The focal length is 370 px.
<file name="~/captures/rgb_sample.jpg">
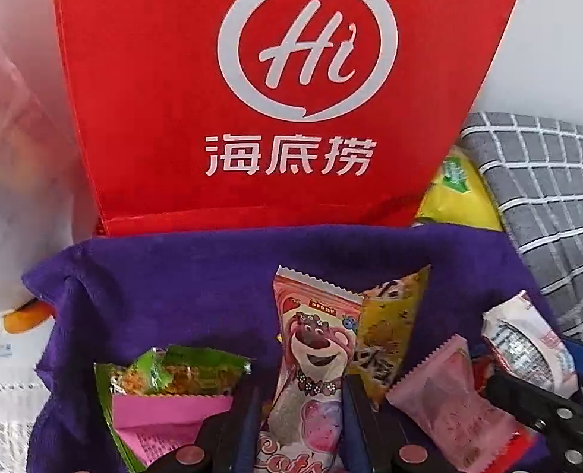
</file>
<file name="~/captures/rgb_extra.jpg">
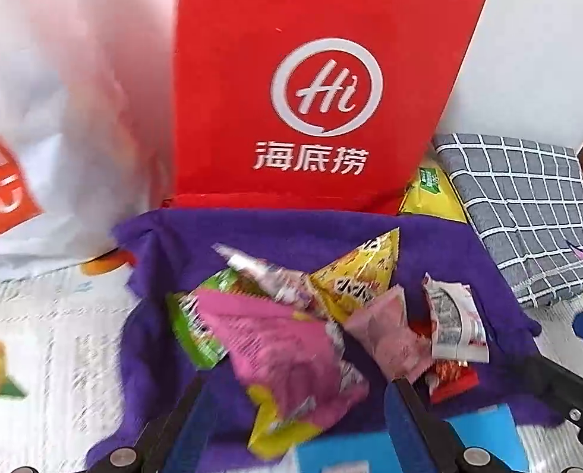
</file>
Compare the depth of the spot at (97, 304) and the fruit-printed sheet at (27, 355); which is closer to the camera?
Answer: fruit-printed sheet at (27, 355)
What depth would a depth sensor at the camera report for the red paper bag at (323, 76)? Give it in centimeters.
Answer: 25.2
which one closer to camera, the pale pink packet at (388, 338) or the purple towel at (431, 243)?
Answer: pale pink packet
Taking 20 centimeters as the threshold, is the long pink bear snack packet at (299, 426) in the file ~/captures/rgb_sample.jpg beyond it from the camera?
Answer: nope
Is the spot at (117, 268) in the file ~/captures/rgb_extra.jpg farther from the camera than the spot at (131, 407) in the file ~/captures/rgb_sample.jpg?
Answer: yep
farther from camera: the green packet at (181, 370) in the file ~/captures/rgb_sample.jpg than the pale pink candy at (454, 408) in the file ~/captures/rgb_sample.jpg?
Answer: nope
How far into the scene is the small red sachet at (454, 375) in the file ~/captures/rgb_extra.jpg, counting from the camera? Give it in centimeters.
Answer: 25.4
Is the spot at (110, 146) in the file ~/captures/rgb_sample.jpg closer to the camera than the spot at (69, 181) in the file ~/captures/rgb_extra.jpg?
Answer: yep
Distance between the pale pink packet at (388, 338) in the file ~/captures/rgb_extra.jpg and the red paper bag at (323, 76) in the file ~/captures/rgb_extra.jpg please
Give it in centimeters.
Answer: 20.1
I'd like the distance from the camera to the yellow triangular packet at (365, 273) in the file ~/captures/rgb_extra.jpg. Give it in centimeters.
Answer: 28.5
